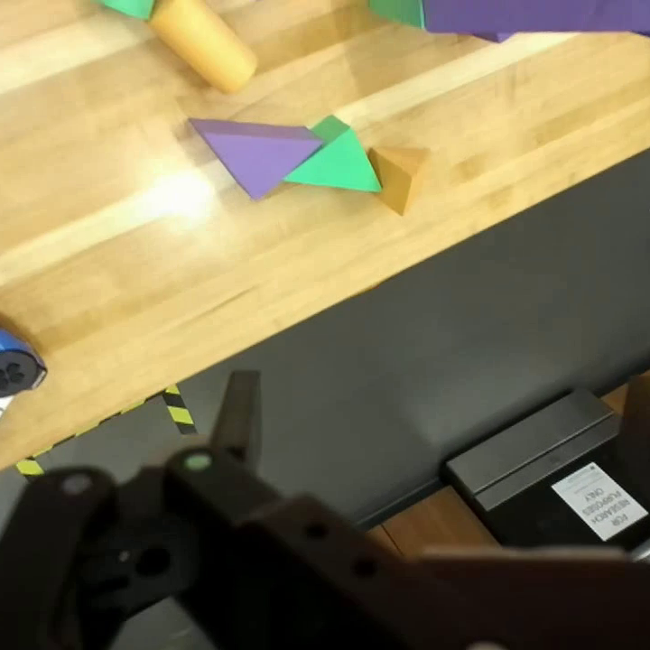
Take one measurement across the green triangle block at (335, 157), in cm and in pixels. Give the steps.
Actual size ≈ 5.5 cm
Edge pixels: (332, 187), (340, 120)
Size in pixels = √((340 − 332)² + (187 − 120)²) = 67 px
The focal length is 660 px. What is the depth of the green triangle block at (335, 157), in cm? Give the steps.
Depth = focal length × actual size ÷ size in pixels = 660 × 5.5 ÷ 67 = 54.2 cm
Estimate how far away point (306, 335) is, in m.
1.904
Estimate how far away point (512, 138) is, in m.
0.674
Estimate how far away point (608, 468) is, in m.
2.428
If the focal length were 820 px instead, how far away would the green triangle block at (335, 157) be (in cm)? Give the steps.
Depth = focal length × actual size ÷ size in pixels = 820 × 5.5 ÷ 67 = 67.3 cm
